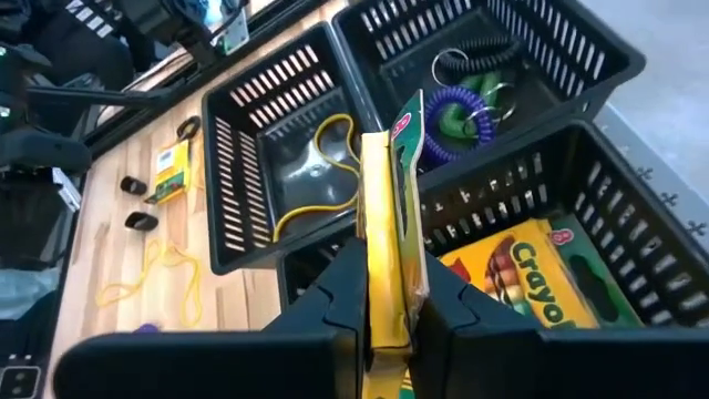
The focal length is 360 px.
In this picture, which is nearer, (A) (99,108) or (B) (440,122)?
(B) (440,122)

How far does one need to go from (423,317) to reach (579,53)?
0.561 ft

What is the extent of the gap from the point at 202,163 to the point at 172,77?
0.816 feet

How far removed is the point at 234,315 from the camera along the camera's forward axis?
16.49 inches

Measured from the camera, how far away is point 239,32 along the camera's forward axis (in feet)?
2.140

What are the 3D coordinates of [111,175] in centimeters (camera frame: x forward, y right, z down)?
(68.4, -46.0, -4.1)

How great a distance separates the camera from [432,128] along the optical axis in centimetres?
23.1

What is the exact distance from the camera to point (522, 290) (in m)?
0.166

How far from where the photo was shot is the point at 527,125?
15.6 centimetres

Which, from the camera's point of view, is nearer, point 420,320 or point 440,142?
point 420,320

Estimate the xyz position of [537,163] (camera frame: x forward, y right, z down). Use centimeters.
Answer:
(16.2, 8.4, -1.5)

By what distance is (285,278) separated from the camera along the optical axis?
0.177m

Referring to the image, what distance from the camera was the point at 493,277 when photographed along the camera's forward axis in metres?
0.173

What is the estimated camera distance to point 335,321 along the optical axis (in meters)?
0.061

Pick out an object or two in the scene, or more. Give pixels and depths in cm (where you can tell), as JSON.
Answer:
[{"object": "yellow-and-green crayon box", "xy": [387, 211], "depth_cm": 9.2}, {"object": "yellow rubber band", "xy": [337, 164]}]

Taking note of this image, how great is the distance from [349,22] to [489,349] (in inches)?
9.64

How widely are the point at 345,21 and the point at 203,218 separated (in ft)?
1.213

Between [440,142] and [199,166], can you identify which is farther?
[199,166]
